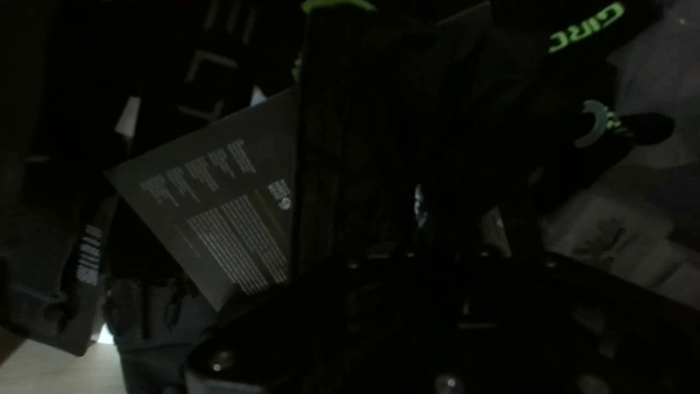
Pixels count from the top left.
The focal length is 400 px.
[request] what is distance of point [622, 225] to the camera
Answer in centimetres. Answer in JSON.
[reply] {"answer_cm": 19.3}
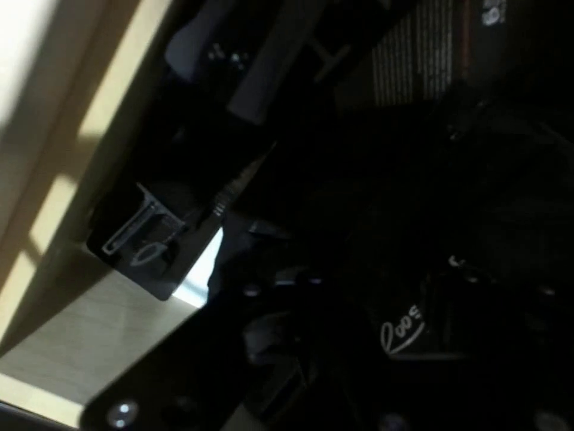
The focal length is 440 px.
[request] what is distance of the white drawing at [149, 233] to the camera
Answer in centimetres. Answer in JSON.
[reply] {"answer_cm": 19.8}
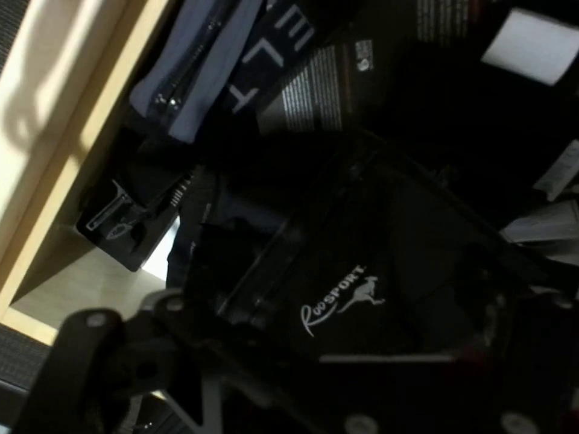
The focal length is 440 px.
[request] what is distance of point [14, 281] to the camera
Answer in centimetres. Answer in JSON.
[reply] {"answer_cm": 20.2}
